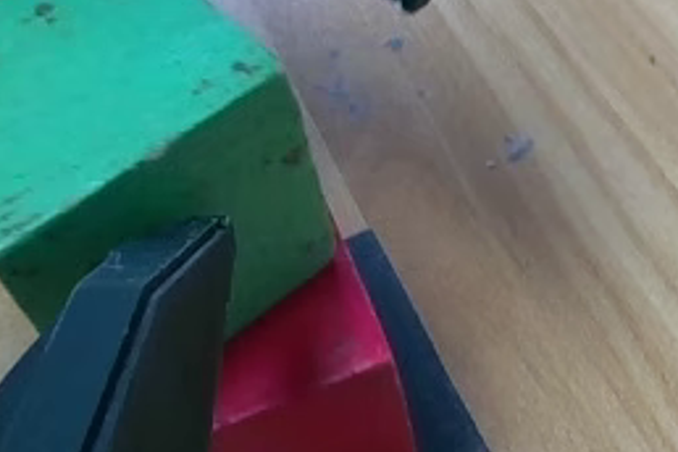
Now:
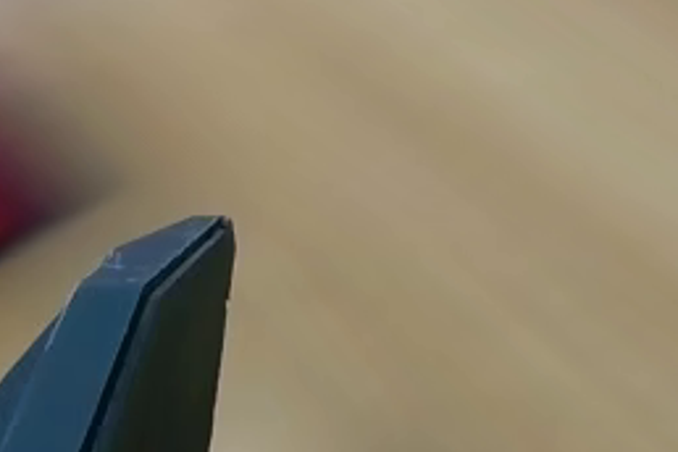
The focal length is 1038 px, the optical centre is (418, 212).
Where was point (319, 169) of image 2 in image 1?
out of view
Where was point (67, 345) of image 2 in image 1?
on the gripper
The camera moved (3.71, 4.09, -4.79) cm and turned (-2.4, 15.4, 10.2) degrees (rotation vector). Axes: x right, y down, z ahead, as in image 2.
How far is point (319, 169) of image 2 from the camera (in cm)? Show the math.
In image 1: out of view, so can't triangulate
Estimated depth ≈ 22.0 cm
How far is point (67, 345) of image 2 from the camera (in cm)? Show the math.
In image 1: it moves with the camera, so can't triangulate
Estimated depth ≈ 9.4 cm
